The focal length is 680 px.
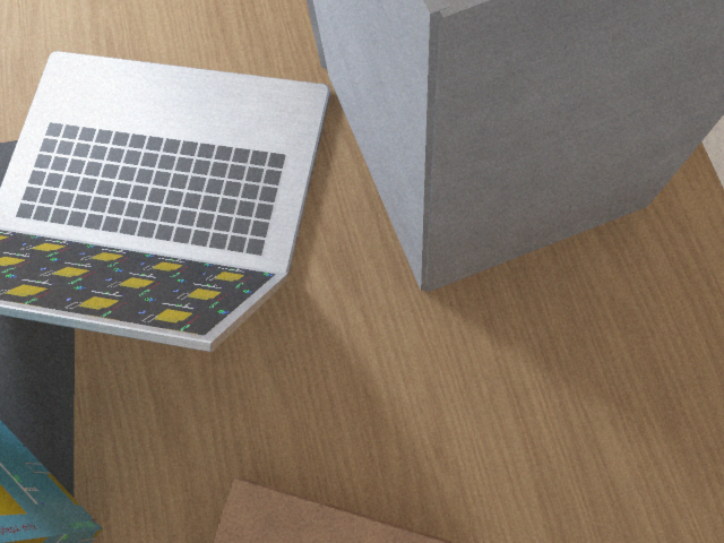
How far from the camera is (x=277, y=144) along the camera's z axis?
2.297ft

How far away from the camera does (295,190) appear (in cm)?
68.2

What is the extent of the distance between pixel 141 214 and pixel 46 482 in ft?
0.873

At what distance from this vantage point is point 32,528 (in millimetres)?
507

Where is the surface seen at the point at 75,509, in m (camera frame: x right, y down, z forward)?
(-0.253, 0.210, 0.597)

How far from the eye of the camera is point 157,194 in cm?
69.2

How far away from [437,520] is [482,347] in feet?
0.523

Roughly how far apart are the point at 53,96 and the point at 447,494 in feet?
1.912

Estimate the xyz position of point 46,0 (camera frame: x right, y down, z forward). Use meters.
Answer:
(-0.370, -0.318, 0.795)

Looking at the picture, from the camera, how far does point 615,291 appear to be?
639 mm

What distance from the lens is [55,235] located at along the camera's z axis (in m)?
0.687

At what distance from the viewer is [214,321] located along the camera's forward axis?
0.504m

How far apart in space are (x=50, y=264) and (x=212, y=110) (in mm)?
236

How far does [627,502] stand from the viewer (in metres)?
0.583

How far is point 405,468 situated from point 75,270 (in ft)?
1.106

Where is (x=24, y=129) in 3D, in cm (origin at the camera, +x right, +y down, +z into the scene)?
(-36.3, -15.3, 72.8)

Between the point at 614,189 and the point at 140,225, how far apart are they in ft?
1.479

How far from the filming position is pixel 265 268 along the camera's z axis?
25.96 inches
